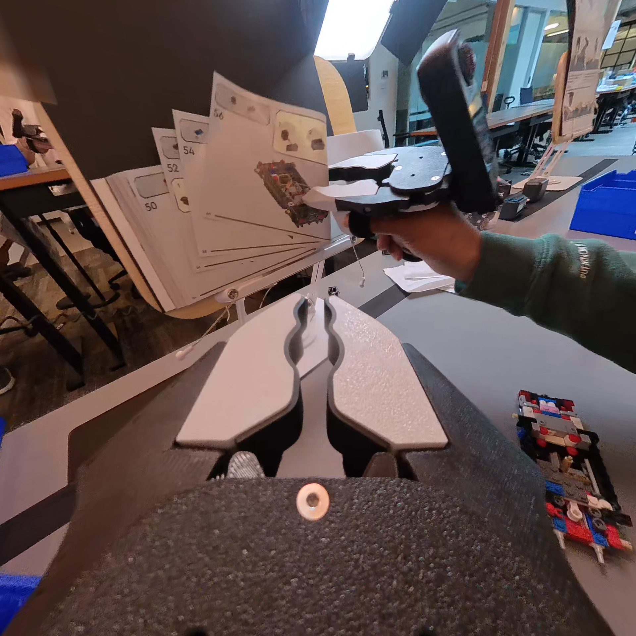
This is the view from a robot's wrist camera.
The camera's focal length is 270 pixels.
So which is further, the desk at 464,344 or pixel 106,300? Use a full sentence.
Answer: Measured from the camera, the farther of the desk at 464,344 and pixel 106,300 is pixel 106,300.
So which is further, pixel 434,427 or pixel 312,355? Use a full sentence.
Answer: Measured from the camera, the farther of pixel 434,427 and pixel 312,355 is pixel 312,355.
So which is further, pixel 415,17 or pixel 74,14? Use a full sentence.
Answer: Measured from the camera, the farther of pixel 415,17 and pixel 74,14 is pixel 415,17.
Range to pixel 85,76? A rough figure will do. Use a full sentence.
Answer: Pixel 85,76 is at a depth of 21 cm.
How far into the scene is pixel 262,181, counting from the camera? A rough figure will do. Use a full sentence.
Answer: Along the camera's viewing axis, pixel 262,181 is 28 cm out.
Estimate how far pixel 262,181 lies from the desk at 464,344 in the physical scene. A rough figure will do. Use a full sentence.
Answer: The Euclidean distance from the desk at 464,344 to pixel 262,181 measures 36 cm.
